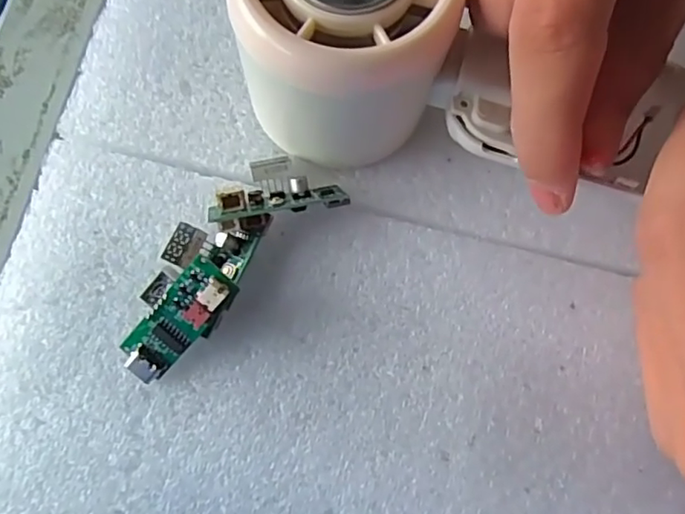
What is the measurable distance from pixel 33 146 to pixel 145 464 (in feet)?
0.421

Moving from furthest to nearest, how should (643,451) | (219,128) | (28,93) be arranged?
(28,93), (219,128), (643,451)

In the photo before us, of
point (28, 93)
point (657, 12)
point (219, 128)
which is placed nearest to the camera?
point (657, 12)

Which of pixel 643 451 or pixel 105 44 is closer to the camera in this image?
pixel 643 451

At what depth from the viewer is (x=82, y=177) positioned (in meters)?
0.174

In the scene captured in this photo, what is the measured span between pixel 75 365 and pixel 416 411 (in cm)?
9.6

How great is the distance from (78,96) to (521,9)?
134 millimetres

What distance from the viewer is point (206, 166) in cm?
17.5

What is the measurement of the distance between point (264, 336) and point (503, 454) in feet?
0.238

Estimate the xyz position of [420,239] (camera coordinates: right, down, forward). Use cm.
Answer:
(2.3, -0.5, 17.0)

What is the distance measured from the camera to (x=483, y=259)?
16.8 centimetres

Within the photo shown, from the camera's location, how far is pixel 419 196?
173 millimetres

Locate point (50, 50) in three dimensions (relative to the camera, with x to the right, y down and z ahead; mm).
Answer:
(-113, -80, 225)

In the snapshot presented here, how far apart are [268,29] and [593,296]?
113mm

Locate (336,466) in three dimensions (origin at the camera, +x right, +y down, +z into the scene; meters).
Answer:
(-0.002, 0.056, 0.156)

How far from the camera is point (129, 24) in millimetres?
187

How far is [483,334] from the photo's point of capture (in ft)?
0.537

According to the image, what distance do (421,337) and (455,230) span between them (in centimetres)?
3.3

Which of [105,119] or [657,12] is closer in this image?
[657,12]

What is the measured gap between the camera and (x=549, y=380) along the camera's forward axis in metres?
0.161

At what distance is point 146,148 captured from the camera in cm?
17.6

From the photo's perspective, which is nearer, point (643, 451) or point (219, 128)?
point (643, 451)

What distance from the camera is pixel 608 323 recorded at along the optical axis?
0.163m
